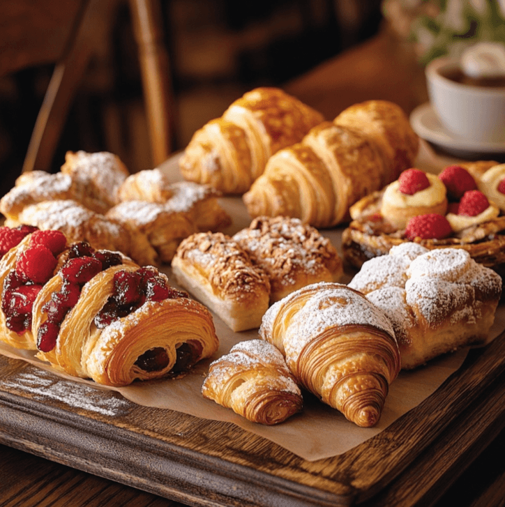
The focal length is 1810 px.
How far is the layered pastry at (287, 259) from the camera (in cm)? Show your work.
Edge pixels: (259, 216), (300, 288)
Actual size ≈ 5.0 cm
Size in pixels = √((300 - 259)² + (288 - 216)²) = 83 px
Depth = focal length × actual size / size in pixels = 1810 × 5.0 / 83 = 109.0 cm
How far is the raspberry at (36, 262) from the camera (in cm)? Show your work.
Edge pixels: (15, 264), (56, 264)
Actual size ≈ 2.3 cm
Size in pixels = 56 - 15 = 41 px
Depth = focal length × actual size / size in pixels = 1810 × 2.3 / 41 = 101.5 cm
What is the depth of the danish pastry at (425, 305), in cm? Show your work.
Edge pixels: (398, 345), (501, 278)
Actual size ≈ 6.9 cm
Size in pixels = √((501 - 398)² + (345 - 278)²) = 123 px
Depth = focal length × actual size / size in pixels = 1810 × 6.9 / 123 = 101.5 cm
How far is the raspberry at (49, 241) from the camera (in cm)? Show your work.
Edge pixels: (29, 243), (66, 243)
Actual size ≈ 2.1 cm
Size in pixels = 66 - 29 = 37 px
Depth = focal length × actual size / size in pixels = 1810 × 2.1 / 37 = 102.7 cm
